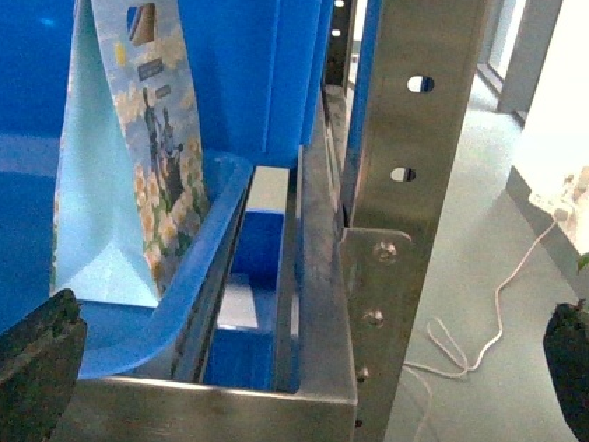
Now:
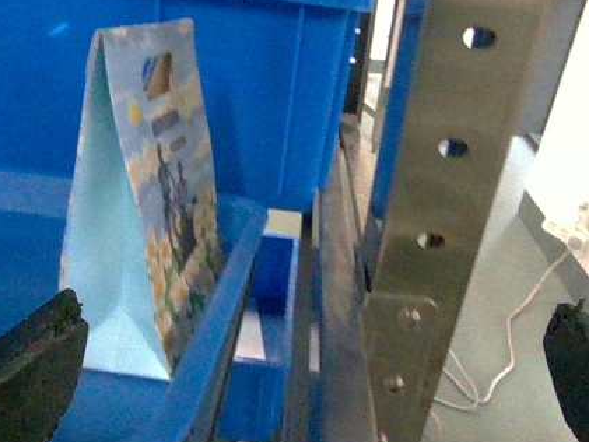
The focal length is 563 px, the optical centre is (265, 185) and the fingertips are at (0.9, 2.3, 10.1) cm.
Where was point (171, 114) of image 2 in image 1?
[156, 63]
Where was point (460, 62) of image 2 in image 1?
out of view
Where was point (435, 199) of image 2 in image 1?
[406, 134]
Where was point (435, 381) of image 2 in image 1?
[412, 316]
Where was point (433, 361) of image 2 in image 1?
[409, 294]
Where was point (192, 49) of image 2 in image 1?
[175, 3]
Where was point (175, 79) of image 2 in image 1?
[159, 29]
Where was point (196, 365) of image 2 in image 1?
[182, 291]
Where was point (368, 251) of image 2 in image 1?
[346, 192]
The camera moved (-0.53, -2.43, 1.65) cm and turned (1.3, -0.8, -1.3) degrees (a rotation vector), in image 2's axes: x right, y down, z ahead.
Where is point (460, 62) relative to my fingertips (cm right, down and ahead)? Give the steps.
Match in image 1: out of view, so can't triangulate
Depth ≈ 23.1 cm
Right of the camera = (x - centre x) * depth / focal length = (460 - 265) * 23.1 / 563 = 8.0 cm
Down from the camera = (y - centre y) * depth / focal length = (62 - 185) * 23.1 / 563 = -5.0 cm
From the fingertips = (right, down, depth) - fingertips = (8.0, -5.0, 23.1) - (0.9, 2.3, 10.1) = (7.1, -7.3, 13.0) cm
Would the fingertips close on that exact spot? no
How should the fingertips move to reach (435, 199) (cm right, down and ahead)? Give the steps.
Match in image 1: (406, 134)
Lens distortion: small
With the camera's turn undone = (406, 134) rotated by (-1.3, 0.8, 1.3) degrees = (415, 150)
Shift in y = 150 - 199 = -49 px
Pixels from centre = 150 - 185 = -35 px
Depth = (focal length * move down - pixels from centre * move ahead) / shift = (563 * (-2.43) - (-35) * 1.65) / (-49) = (-1368.09 - (-57.75)) / (-49) = -1310.34 / (-49) = 26.7 cm
Right of the camera = (x - centre x) * depth / focal length = (435 - 265) * 26.7 / 563 = 8.1 cm
Down from the camera = (y - centre y) * depth / focal length = (199 - 185) * 26.7 / 563 = 0.7 cm
From the fingertips = (right, down, depth) - fingertips = (8.1, 0.7, 26.7) - (0.9, 2.3, 10.1) = (7.2, -1.6, 16.6) cm
Would the fingertips close on that exact spot? no
